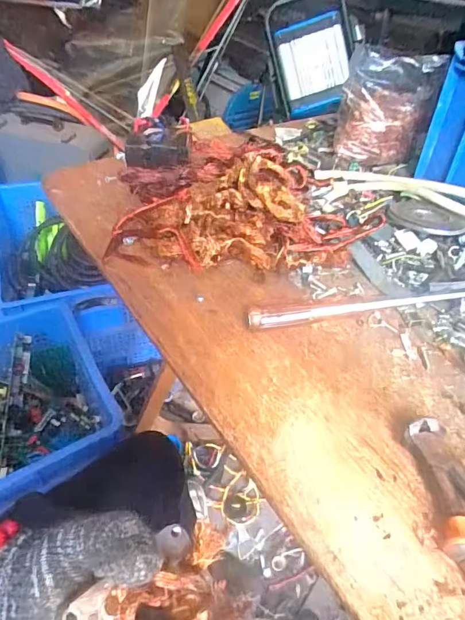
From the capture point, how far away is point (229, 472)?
3.462 ft

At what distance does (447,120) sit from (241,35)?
1552mm

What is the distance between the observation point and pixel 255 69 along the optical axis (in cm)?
205.9

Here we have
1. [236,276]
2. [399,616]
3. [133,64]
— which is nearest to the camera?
[399,616]

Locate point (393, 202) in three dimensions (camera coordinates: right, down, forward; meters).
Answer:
(0.213, -0.141, 0.586)

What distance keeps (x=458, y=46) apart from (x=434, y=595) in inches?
22.47

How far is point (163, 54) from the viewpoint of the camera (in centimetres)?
145.4

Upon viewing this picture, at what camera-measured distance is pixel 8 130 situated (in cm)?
156.5

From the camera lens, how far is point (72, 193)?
0.609m

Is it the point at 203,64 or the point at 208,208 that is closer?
the point at 208,208

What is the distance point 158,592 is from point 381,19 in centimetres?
132.0

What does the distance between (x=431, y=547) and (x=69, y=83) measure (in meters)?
1.707

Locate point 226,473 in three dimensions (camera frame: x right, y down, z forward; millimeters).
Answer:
(-14, 389, 1054)

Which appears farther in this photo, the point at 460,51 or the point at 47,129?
the point at 47,129

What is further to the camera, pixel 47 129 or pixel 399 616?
pixel 47 129

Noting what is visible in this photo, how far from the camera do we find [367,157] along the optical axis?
2.196 ft

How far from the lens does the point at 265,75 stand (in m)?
2.105

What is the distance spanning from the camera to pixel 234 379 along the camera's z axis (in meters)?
0.385

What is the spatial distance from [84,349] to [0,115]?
3.423ft

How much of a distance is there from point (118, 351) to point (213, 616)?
975 millimetres

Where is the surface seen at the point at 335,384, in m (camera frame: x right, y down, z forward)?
(0.089, 0.064, 0.384)

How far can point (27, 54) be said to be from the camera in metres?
1.416

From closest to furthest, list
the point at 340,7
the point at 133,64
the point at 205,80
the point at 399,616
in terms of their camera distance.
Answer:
the point at 399,616
the point at 340,7
the point at 133,64
the point at 205,80
